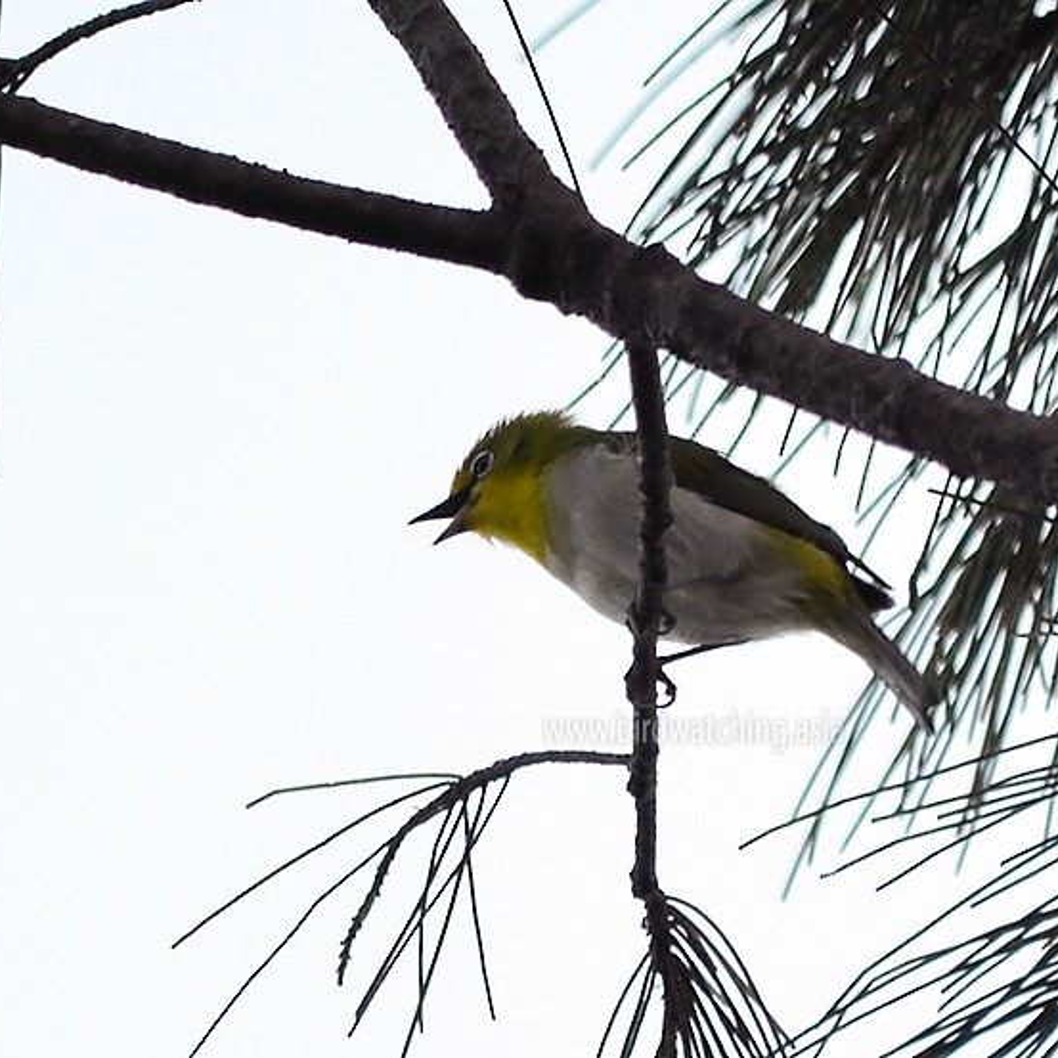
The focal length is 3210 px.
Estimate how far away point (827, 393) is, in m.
0.390
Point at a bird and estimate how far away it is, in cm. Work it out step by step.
Location: (705, 542)
Edges: (463, 462), (934, 695)
Size in the image = √((934 - 463)² + (695 - 462)²) = 525 px
Actual size ≈ 10.8 cm
Distance = focal length · actual size / size in the image = 3210 · 10.8 / 525 = 66.0 cm
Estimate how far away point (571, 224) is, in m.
0.422
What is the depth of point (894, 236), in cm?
49.3
